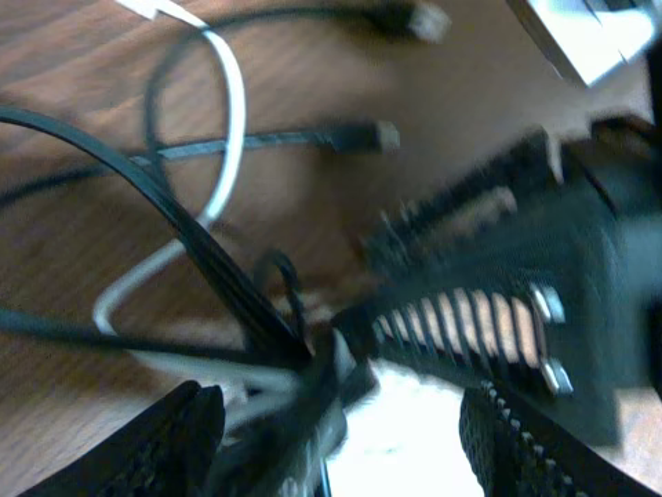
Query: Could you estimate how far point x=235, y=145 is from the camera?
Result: Approx. 171 millimeters.
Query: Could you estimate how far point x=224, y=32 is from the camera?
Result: Approx. 175 millimeters.
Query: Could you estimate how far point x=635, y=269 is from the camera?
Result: Approx. 85 millimeters.
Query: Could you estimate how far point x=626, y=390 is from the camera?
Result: Approx. 94 millimeters.
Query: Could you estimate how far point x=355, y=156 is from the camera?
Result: Approx. 188 millimeters.
